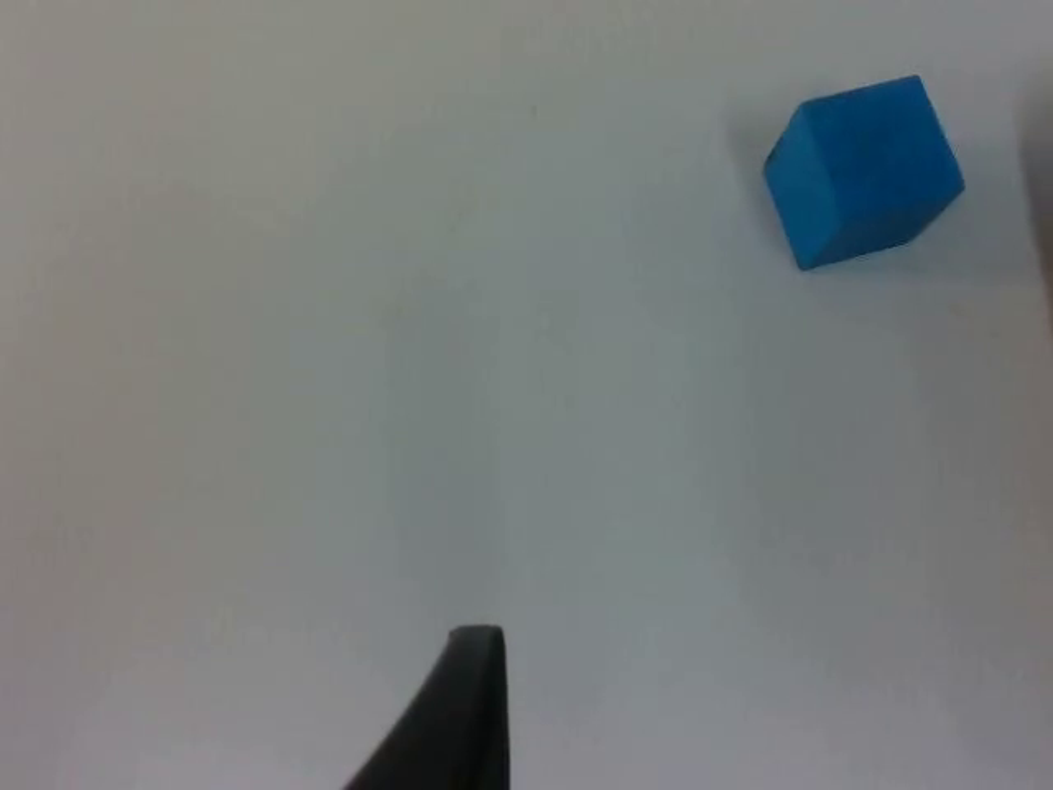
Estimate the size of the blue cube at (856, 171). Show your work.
True size ≈ 7.0 cm
Endpoints: (771, 200), (948, 141)
Size in pixels = √((948 − 771)² + (200 − 141)²) = 187 px
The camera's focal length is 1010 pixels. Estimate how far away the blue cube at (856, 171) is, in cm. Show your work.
Depth = focal length × true size / size in pixels = 1010 × 7.0 / 187 = 37.8 cm
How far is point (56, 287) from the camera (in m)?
0.394
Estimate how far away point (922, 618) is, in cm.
37.8
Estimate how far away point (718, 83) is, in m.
0.439
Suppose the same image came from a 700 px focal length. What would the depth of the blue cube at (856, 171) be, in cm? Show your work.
Depth = focal length × true size / size in pixels = 700 × 7.0 / 187 = 26.2 cm
